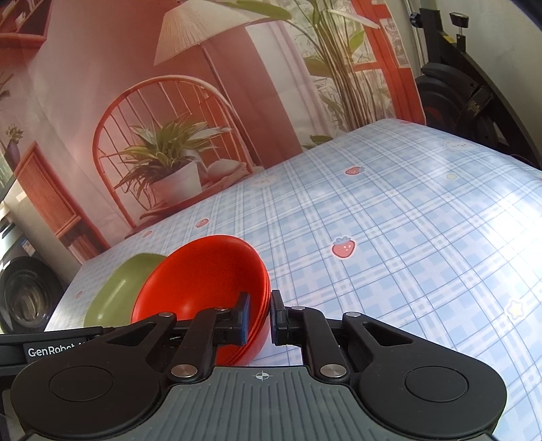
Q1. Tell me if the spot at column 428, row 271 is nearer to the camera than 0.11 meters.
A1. No.

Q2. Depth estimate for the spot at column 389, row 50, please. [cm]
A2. Around 46.0 centimeters.

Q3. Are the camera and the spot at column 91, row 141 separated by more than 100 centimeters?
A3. No.

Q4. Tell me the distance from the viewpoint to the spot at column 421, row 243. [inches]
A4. Around 8.0 inches.

